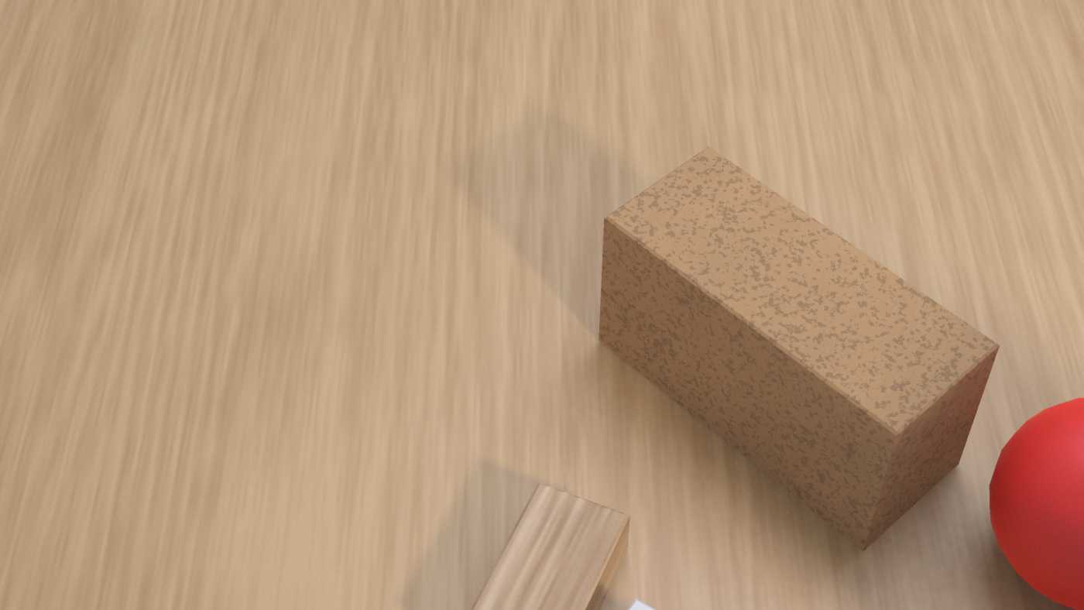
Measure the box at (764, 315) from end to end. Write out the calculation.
Real span ≈ 13.0 cm
Edge pixels: (625, 203), (954, 467)
Span in pixels = √((954 − 625)² + (467 − 203)²) = 422 px
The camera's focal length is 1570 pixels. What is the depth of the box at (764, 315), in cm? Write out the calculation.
Depth = focal length × real span ÷ span in pixels = 1570 × 13.0 ÷ 422 = 48.4 cm
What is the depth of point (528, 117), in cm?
59.8
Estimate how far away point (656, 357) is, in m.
0.501
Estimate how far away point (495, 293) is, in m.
0.539
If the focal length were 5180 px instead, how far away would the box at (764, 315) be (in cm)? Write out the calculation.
Depth = focal length × real span ÷ span in pixels = 5180 × 13.0 ÷ 422 = 159.6 cm
